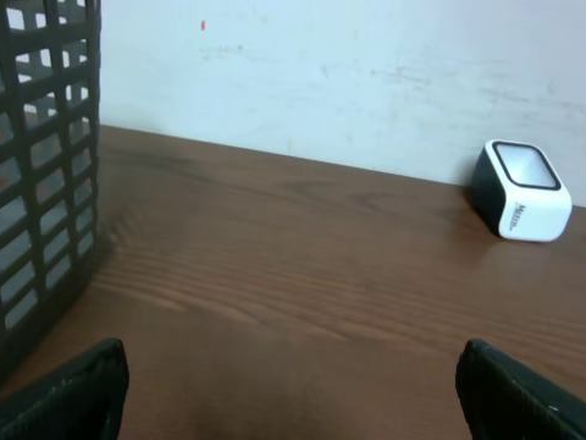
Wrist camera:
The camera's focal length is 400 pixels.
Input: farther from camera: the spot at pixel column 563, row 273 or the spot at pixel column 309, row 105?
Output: Of the spot at pixel column 563, row 273 and the spot at pixel column 309, row 105, the one sitting further away is the spot at pixel column 309, row 105.
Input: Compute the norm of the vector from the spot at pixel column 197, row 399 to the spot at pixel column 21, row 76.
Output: The real-world distance between the spot at pixel column 197, row 399 and the spot at pixel column 21, row 76 is approximately 0.207 m.
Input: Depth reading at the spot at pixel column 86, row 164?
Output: The spot at pixel column 86, row 164 is at a depth of 0.258 m.
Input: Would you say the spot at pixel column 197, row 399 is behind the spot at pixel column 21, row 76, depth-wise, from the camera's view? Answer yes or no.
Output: yes
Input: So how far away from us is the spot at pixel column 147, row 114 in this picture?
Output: The distance between the lens and the spot at pixel column 147, row 114 is 0.599 m.
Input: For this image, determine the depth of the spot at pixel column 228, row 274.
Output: The spot at pixel column 228, row 274 lies at roughly 0.355 m from the camera.
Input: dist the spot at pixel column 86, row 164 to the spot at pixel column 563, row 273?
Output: As the crow flies, the spot at pixel column 86, row 164 to the spot at pixel column 563, row 273 is 0.489 m.
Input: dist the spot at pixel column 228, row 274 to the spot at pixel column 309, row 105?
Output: The distance from the spot at pixel column 228, row 274 to the spot at pixel column 309, row 105 is 0.317 m.
